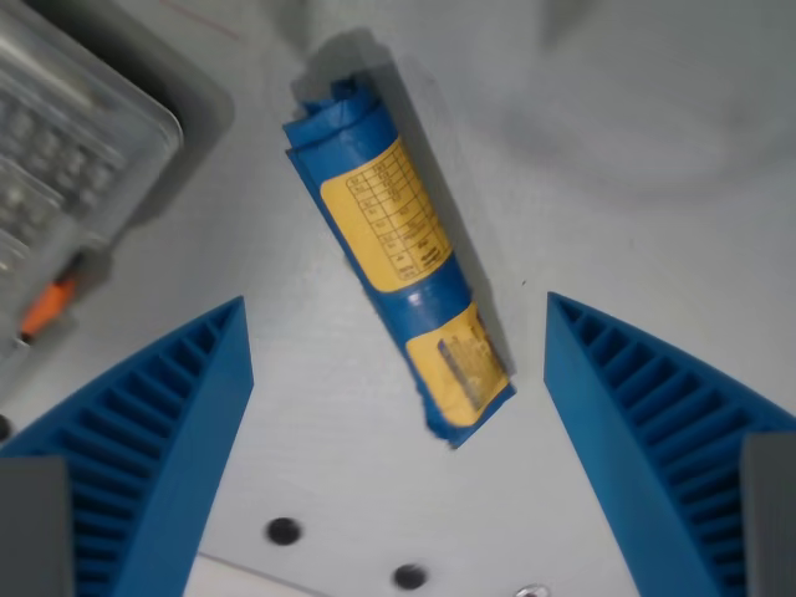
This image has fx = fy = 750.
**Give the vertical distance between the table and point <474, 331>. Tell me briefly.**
Its height is 2.6 centimetres.

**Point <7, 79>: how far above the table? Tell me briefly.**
Its height is 2.1 centimetres.

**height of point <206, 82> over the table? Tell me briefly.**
Its height is 0.0 centimetres.

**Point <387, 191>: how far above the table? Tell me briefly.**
Its height is 2.9 centimetres.

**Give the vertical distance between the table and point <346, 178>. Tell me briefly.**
Its height is 2.7 centimetres.

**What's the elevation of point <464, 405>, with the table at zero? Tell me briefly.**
It's 2.8 centimetres up.

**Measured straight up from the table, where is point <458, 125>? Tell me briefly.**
It's 0.0 centimetres up.

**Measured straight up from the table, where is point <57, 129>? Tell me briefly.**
Its height is 2.0 centimetres.

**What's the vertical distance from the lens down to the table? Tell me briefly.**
The camera is at 28.3 centimetres.

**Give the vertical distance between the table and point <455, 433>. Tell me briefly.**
Its height is 2.8 centimetres.

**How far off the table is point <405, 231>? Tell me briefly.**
Its height is 2.9 centimetres.

